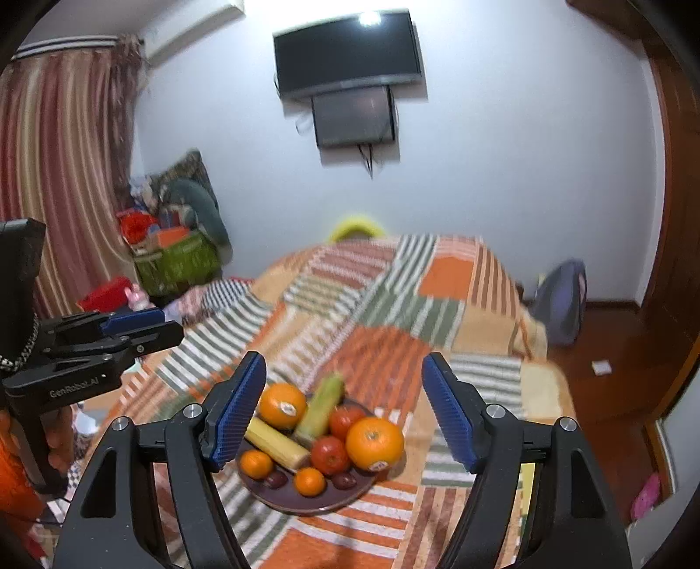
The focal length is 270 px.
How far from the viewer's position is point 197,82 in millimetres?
1165

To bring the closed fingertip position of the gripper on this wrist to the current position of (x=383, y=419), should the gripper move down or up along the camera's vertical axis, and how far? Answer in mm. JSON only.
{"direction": "down", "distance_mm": 105}

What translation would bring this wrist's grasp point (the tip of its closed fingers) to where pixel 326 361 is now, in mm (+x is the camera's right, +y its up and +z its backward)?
(-29, -87, -326)

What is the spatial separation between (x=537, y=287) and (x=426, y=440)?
1.416 m

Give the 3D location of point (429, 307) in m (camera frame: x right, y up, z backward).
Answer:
(0.177, -0.034, -0.528)

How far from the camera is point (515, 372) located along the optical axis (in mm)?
358

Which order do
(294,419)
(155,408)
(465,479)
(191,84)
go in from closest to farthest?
(465,479)
(294,419)
(155,408)
(191,84)

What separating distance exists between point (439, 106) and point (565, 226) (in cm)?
94.4

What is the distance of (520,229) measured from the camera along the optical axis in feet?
3.918

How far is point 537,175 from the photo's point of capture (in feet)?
3.367

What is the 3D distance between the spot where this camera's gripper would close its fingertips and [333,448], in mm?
190

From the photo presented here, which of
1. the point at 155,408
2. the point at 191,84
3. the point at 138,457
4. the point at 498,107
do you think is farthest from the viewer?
the point at 191,84

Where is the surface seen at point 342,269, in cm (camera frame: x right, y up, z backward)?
(0.0, 5.1, -67.1)

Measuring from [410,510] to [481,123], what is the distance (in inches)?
56.56

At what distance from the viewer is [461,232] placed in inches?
51.27

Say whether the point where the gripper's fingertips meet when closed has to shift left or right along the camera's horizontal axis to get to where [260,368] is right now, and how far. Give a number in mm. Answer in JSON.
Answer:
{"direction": "left", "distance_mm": 35}

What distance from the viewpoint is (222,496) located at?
0.232 meters

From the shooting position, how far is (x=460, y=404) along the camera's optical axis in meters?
0.078

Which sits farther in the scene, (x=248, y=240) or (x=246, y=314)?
(x=248, y=240)

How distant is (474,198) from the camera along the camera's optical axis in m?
1.198

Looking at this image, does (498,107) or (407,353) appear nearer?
(407,353)

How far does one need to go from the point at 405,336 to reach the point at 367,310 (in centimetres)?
10.8

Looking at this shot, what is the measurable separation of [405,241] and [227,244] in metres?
1.310

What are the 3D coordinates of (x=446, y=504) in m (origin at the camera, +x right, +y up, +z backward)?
(0.113, -0.232, -0.208)

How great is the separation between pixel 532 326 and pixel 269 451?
1.786 ft

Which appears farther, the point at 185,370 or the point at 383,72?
the point at 383,72

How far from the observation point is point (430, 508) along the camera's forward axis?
0.682 feet
